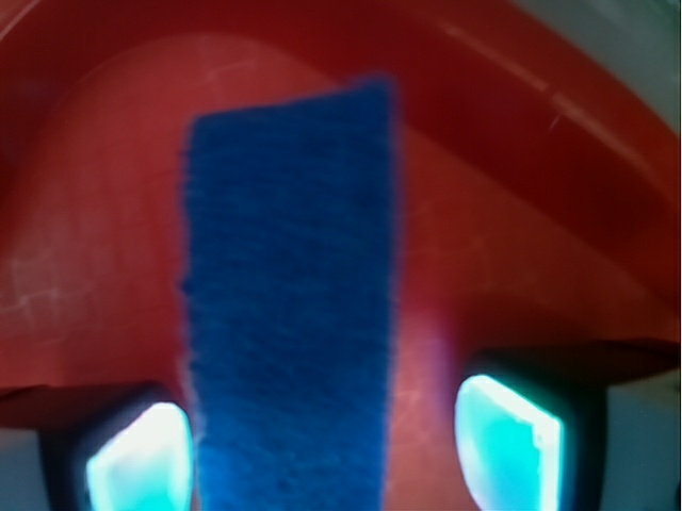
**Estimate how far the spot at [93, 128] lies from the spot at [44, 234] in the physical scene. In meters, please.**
0.031 m or so.

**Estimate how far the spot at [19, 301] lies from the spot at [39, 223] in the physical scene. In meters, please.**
0.022 m or so.

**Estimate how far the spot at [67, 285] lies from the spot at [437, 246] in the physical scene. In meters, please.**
0.092 m or so.

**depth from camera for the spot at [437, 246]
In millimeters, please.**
Depth: 79 mm.

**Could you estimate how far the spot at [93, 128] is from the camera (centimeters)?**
8.7 cm, roughly.

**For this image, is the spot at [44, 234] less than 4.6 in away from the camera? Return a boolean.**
true

